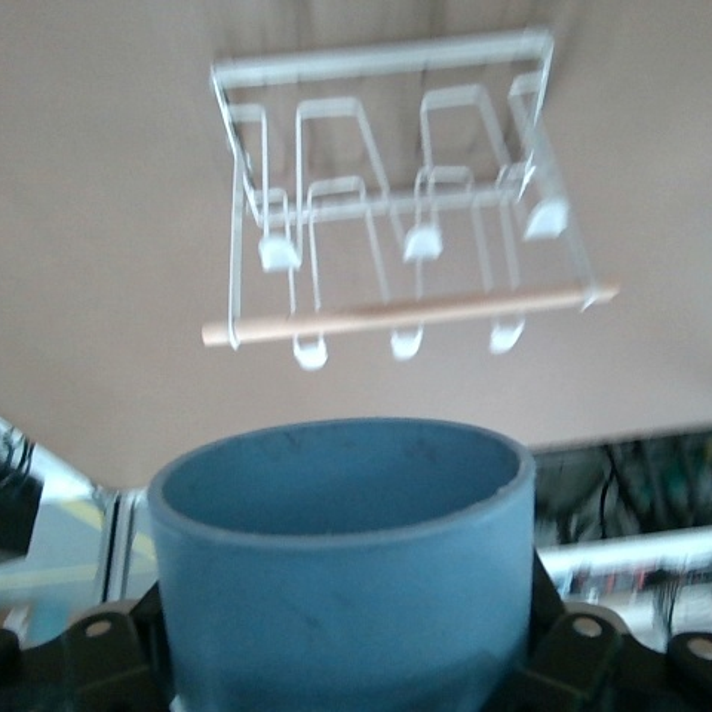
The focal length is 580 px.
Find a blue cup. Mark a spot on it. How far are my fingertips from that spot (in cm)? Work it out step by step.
Where the fingertips would meet: pixel (363, 579), depth ≈ 16.4 cm
Blue cup: pixel (344, 555), depth ≈ 8.9 cm
Forward = object depth - fingertip depth = 8.9 - 16.4 = -7.5 cm
Right of the fingertips ≈ 0.2 cm
Down from the fingertips ≈ -3.2 cm
Total distance = √(forward² + right² + down²) = √((-7.5)² + 0.2² + (-3.2)²) = 8.2 cm
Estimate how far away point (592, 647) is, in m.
0.10
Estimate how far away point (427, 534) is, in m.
0.09
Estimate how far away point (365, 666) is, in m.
0.09
